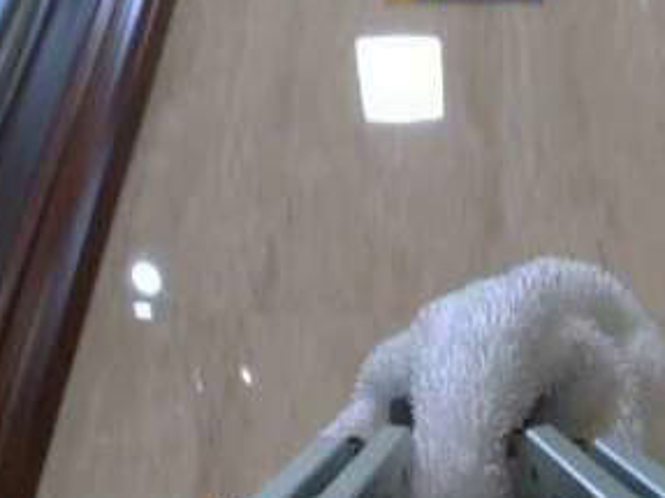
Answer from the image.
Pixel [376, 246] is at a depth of 43.8 centimetres.
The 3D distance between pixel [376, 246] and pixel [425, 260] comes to 2.9 centimetres.
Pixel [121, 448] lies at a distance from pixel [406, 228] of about 17.7 centimetres.
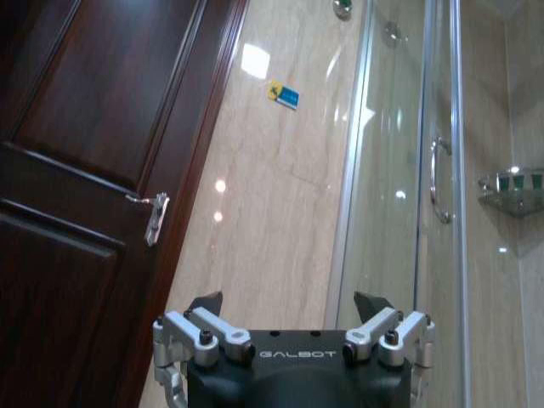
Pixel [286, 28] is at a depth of 117.3 centimetres.
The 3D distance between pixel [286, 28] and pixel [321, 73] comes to 21.1 centimetres.
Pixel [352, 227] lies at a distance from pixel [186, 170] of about 60.1 centimetres.
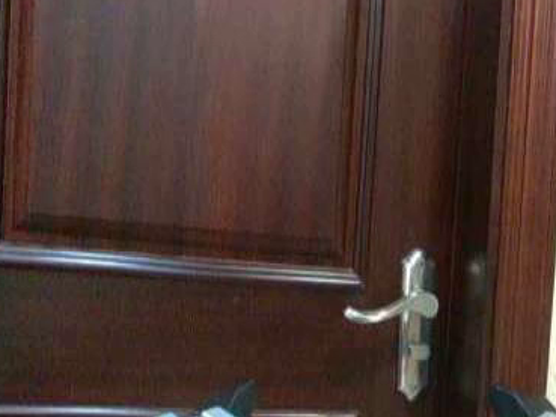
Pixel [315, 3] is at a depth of 61.6 centimetres.
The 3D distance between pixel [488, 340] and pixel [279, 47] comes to 36.3 centimetres.
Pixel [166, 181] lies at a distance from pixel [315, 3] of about 24.5 centimetres.
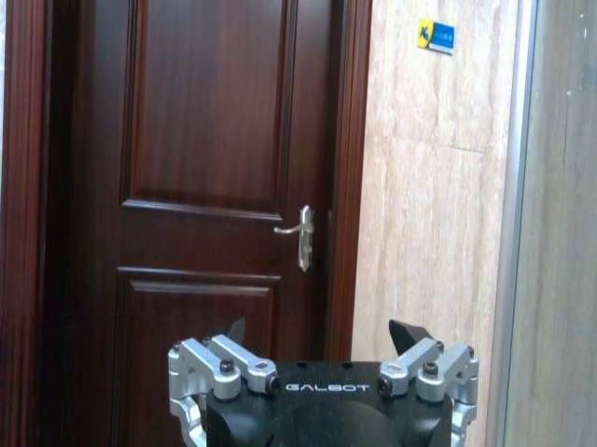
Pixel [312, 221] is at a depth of 90.7 centimetres.
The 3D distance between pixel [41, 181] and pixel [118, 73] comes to 27.6 centimetres.
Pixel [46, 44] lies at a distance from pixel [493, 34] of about 120.4 centimetres.
